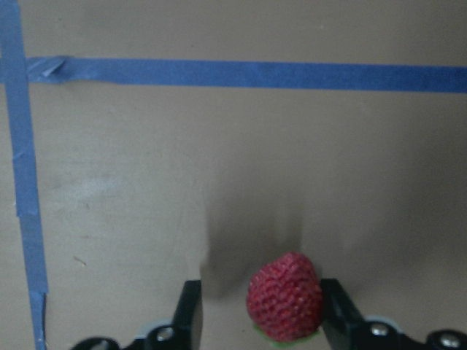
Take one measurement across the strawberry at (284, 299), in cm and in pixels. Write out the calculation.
True span ≈ 3.1 cm
Opposite edges: (248, 313), (319, 286)
Span in pixels = √((319 − 248)² + (313 − 286)²) = 76 px
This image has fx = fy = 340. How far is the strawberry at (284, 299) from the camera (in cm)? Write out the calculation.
Depth = focal length × true span ÷ span in pixels = 340 × 3.1 ÷ 76 = 13.9 cm
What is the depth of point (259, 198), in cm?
14.8
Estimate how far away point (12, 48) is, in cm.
13.8
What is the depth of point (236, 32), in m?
0.133
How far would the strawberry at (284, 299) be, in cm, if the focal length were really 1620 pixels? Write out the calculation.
Depth = focal length × true span ÷ span in pixels = 1620 × 3.1 ÷ 76 = 66.1 cm
